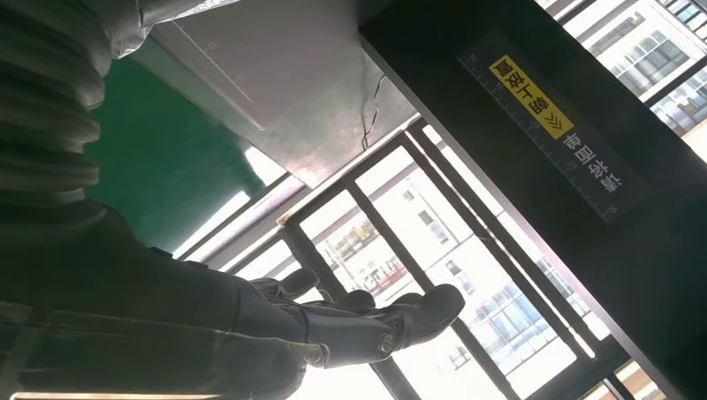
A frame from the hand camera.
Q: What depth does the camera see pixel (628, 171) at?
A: Roughly 0.326m.
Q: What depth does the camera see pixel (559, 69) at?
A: Roughly 0.349m.
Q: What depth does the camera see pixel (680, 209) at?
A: Roughly 0.316m.
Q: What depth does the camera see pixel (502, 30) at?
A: Roughly 0.364m.
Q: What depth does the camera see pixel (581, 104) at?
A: Roughly 0.341m.
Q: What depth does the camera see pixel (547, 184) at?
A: Roughly 0.334m.
